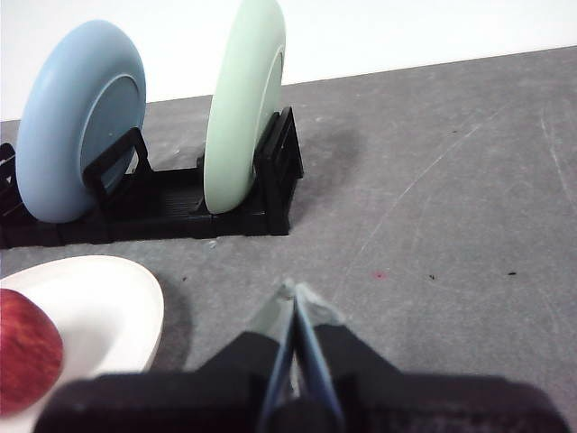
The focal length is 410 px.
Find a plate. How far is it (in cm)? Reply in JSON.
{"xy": [87, 98], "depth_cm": 33.1}
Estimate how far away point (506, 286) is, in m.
0.27
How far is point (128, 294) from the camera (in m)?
0.31
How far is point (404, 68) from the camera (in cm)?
71.1
